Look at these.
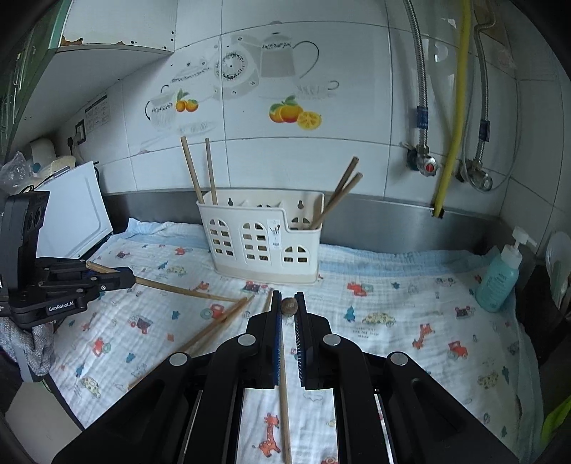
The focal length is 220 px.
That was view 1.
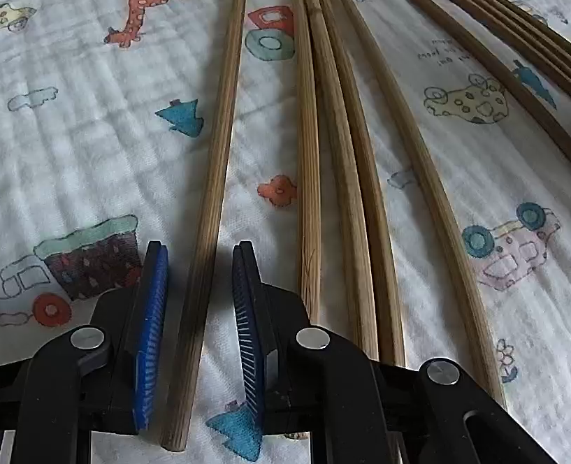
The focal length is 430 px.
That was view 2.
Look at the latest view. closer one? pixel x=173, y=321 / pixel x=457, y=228 pixel x=173, y=321
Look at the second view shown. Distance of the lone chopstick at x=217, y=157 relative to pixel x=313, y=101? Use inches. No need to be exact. 2 inches
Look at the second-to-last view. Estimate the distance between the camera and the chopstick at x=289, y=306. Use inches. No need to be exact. 5 inches
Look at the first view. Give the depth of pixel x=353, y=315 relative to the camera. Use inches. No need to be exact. 12 inches
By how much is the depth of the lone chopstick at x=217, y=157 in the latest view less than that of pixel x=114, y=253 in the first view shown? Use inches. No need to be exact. 12 inches
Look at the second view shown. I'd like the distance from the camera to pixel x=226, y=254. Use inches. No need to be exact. 5 inches
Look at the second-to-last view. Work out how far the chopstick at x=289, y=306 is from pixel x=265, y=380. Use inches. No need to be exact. 2 inches
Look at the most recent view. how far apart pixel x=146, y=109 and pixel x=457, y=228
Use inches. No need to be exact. 5 inches
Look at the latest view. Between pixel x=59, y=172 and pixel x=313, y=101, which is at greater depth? pixel x=313, y=101
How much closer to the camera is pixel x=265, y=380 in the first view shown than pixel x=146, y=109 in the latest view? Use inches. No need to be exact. 3 inches
